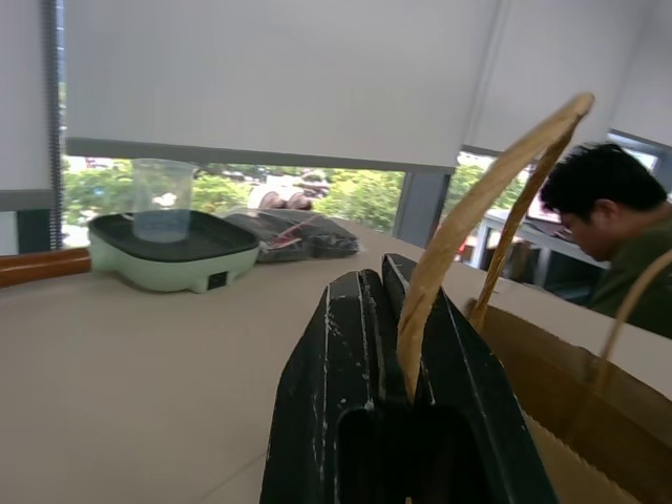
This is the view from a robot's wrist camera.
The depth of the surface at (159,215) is 515 mm.
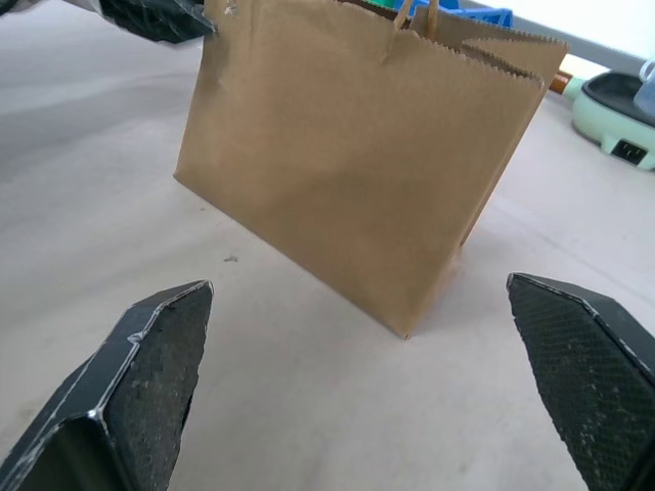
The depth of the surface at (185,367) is 83 mm.
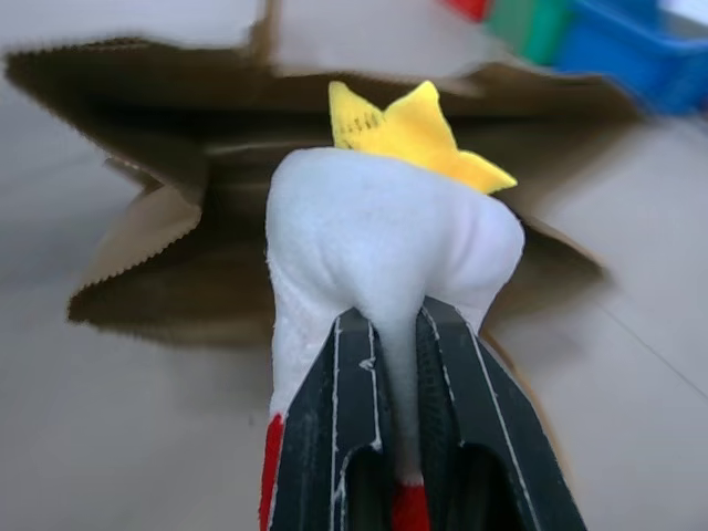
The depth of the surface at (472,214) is 104 mm.
